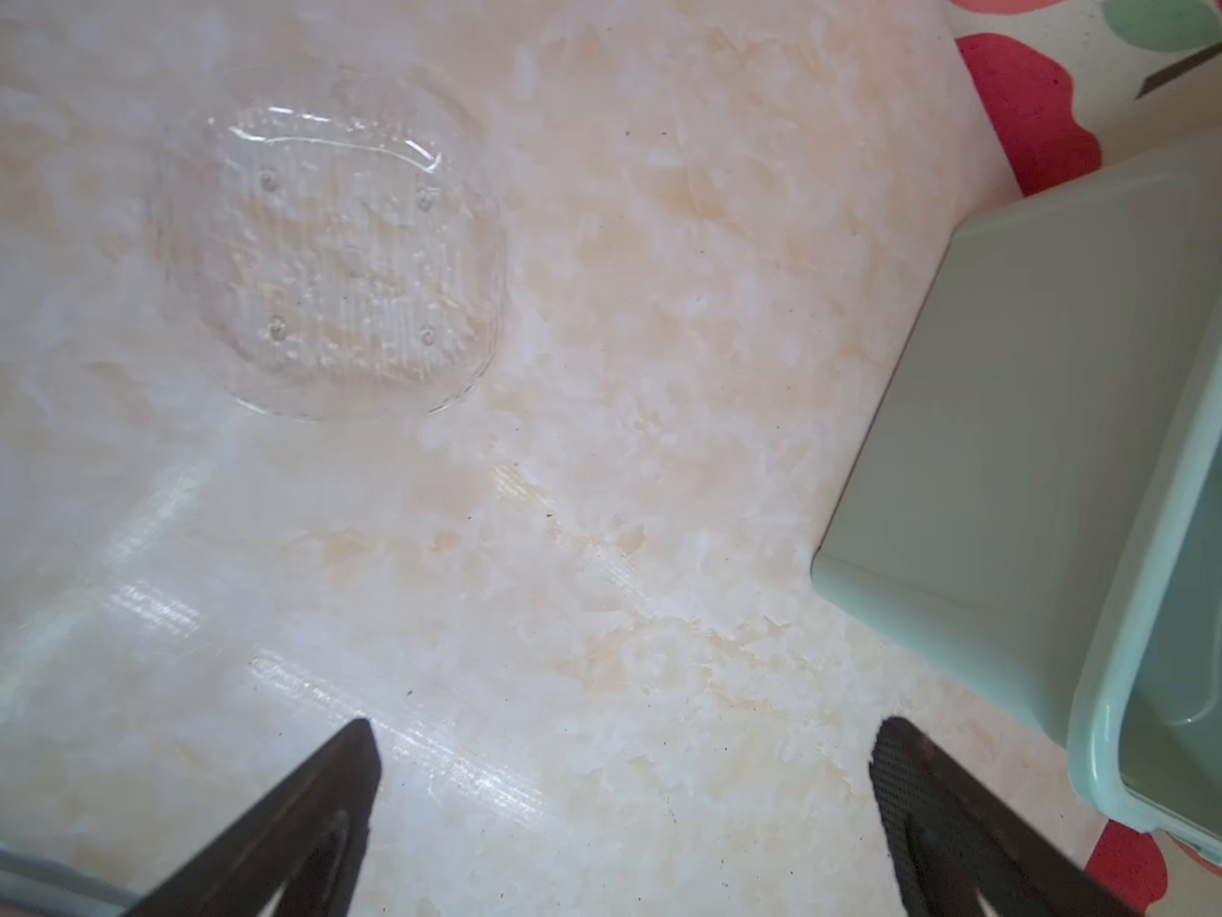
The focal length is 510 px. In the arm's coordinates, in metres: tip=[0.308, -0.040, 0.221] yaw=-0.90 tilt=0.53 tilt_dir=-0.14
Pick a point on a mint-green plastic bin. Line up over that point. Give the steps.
Mint-green plastic bin: at (1100, 529)
Spot straight below the gripper: (473, 508)
Gap right in the picture ≈ 0.255 m
Gap up in the picture ≈ 0.002 m
Picture right, in the arm's axes = (cos(yaw), sin(yaw)) = (cos(-0.90), sin(-0.90)) = (0.622, -0.783)
Picture up, in the arm's axes = (-sin(yaw), cos(yaw)) = (0.783, 0.622)
Move = gap right × picture right + gap up × picture up = 0.255 × (0.622, -0.783) + 0.002 × (0.783, 0.622) = (0.160, -0.198) m
Target = tip + move = (0.308, -0.040) + (0.160, -0.198) = (0.468, -0.238) m
Distance to move = √(0.160² + (-0.198)²) = 0.255 m
Lined up to begin with (within 0.02 m)? 0.255 ≥ 0.02, so no
